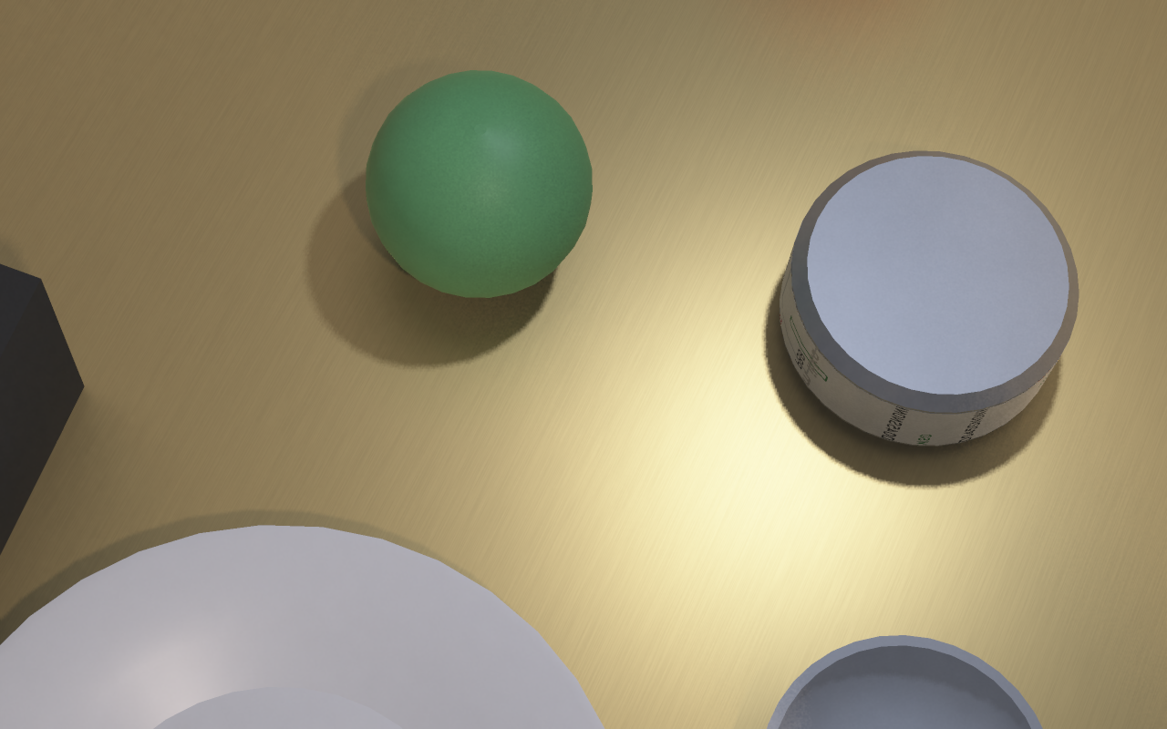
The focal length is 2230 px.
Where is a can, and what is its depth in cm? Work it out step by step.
Pixel: (927, 298)
Edge pixels: (855, 427), (997, 169)
Size in the image = √((997 - 855)² + (427 - 169)²) = 294 px
Physical size ≈ 8.8 cm
Distance from the camera = focal length × physical size / size in the image = 2230 × 8.8 / 294 = 66.7 cm
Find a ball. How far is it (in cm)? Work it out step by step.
Pixel: (479, 184)
Edge pixels: (479, 70), (479, 297)
Size in the image = 297 - 70 = 227 px
Physical size ≈ 6.5 cm
Distance from the camera = focal length × physical size / size in the image = 2230 × 6.5 / 227 = 63.9 cm
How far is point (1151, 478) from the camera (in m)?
0.67
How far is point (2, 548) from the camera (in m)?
0.64
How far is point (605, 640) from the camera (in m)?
0.64
